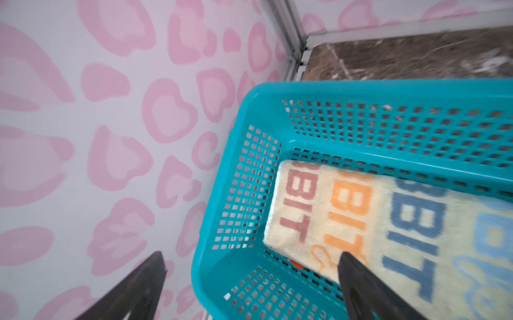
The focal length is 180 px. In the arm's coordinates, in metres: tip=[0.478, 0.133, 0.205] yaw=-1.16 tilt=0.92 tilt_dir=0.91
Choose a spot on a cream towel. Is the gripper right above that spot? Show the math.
Cream towel: at (431, 237)
Going straight down, the gripper lands at: (317, 237)
Error right in the picture ≈ 0.110 m
Error up in the picture ≈ 0.004 m
Picture right, in the arm's axes = (cos(yaw), sin(yaw)) = (cos(-1.16), sin(-1.16)) = (0.399, -0.917)
Picture up, in the arm's axes = (-sin(yaw), cos(yaw)) = (0.917, 0.399)
Move = error right × picture right + error up × picture up = 0.110 × (0.399, -0.917) + 0.004 × (0.917, 0.399) = (0.048, -0.099) m
New position = tip + move = (0.478, 0.133) + (0.048, -0.099) = (0.526, 0.034) m
Distance to move = √(0.048² + (-0.099)²) = 0.110 m
Lined up (within 0.02 m)? 0.110 ≥ 0.02, so no
